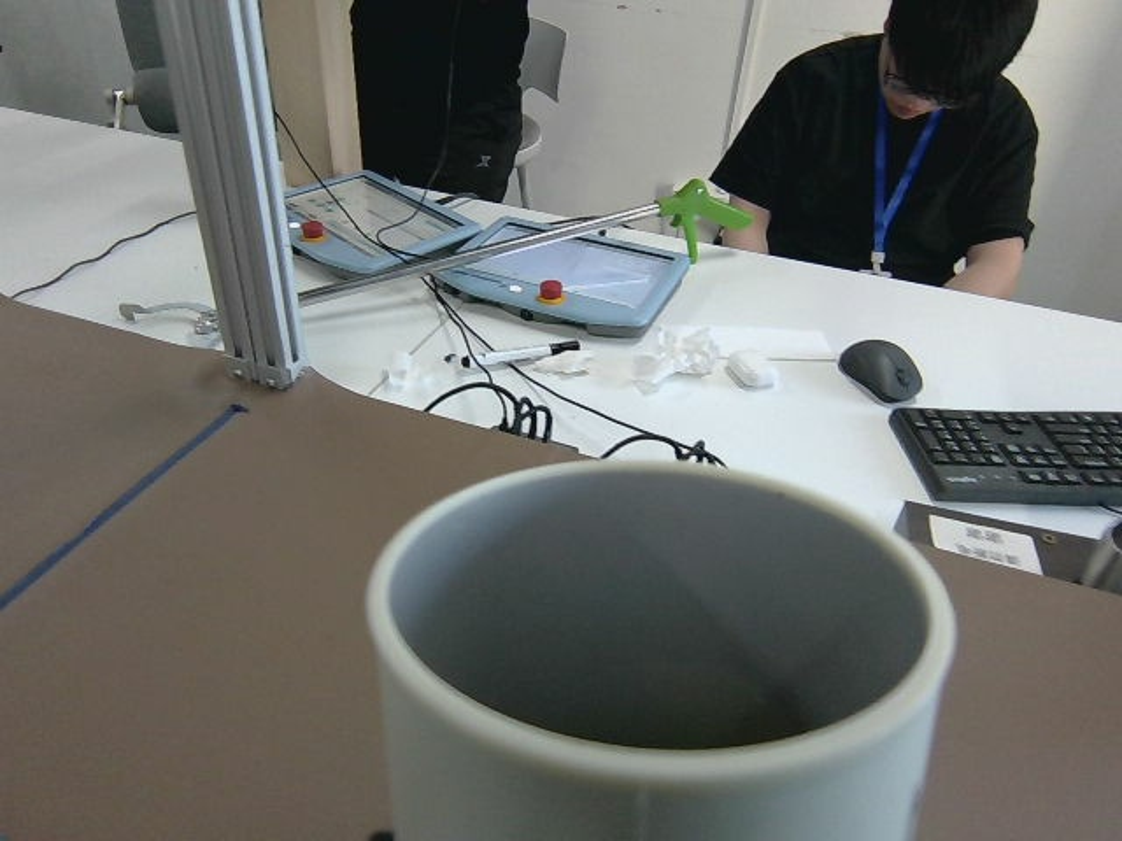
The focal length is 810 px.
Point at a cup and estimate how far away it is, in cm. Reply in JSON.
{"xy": [653, 652], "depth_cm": 13.2}
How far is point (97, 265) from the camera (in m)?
1.09
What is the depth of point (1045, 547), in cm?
64.1
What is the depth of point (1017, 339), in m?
1.06
